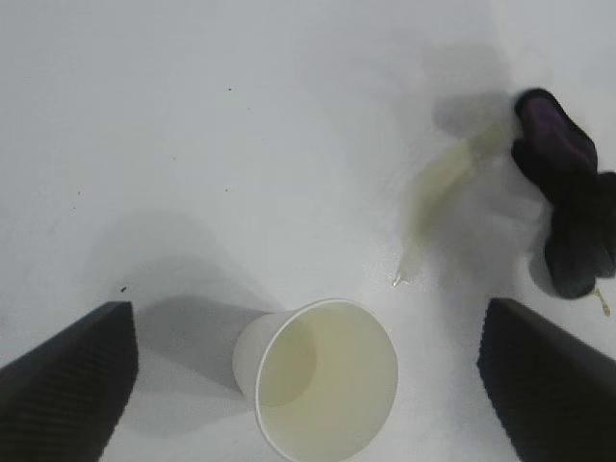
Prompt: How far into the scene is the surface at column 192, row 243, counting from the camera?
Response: 0.294 m.

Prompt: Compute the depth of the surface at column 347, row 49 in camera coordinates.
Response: 0.353 m.

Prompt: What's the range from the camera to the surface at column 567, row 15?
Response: 0.441 m.

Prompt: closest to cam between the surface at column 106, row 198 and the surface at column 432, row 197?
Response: The surface at column 106, row 198.

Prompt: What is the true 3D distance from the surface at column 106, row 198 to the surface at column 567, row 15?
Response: 0.411 m.

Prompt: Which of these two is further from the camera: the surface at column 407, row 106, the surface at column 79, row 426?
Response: The surface at column 407, row 106.

